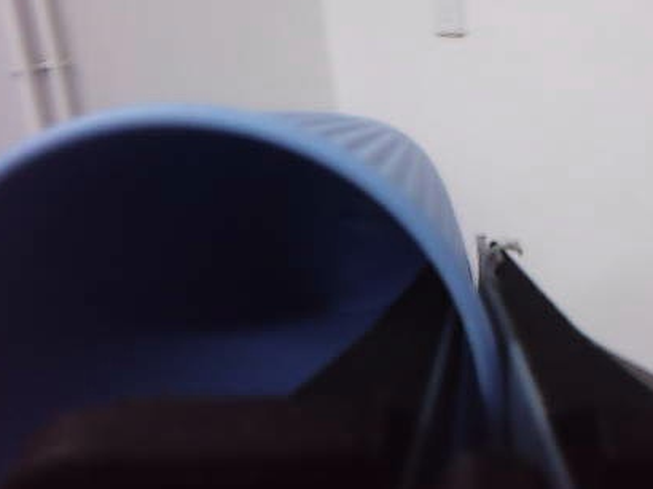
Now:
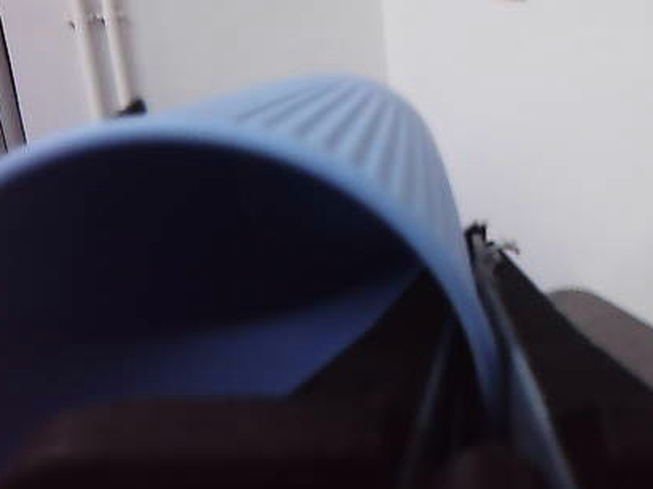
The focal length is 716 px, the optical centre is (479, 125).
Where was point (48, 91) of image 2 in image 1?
out of view
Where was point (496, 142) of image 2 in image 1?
[444, 173]
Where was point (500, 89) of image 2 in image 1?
[446, 122]
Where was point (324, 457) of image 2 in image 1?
on the gripper
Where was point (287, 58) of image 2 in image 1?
[236, 99]
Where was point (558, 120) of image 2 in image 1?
[501, 149]
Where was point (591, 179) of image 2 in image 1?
[535, 204]
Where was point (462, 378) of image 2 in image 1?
on the gripper
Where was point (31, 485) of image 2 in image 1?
on the gripper
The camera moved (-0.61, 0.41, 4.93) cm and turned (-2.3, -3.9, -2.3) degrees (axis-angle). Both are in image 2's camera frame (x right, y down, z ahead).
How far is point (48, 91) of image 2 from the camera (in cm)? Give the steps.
In image 1: out of view, so can't triangulate
Estimated depth: about 129.9 cm
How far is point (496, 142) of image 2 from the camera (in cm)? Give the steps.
In image 1: (444, 173)
Lens distortion: small
Without the rotation = (444, 173) rotated by (2.3, 3.9, 2.3) degrees = (491, 144)
Shift in x = 491 - 496 = -5 px, too small to triangulate
Estimated depth: about 117.6 cm
